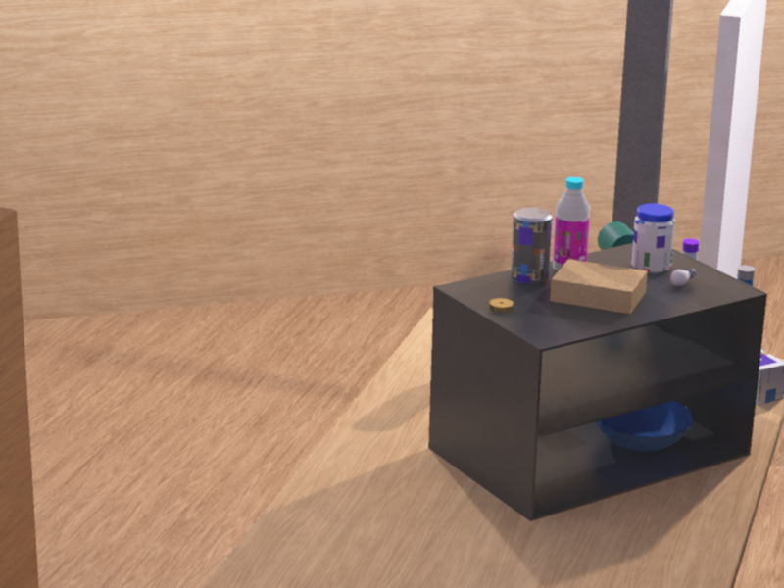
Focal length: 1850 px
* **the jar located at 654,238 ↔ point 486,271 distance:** 2.71 meters
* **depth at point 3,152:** 5.35 meters
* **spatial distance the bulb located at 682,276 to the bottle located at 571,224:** 0.21 meters
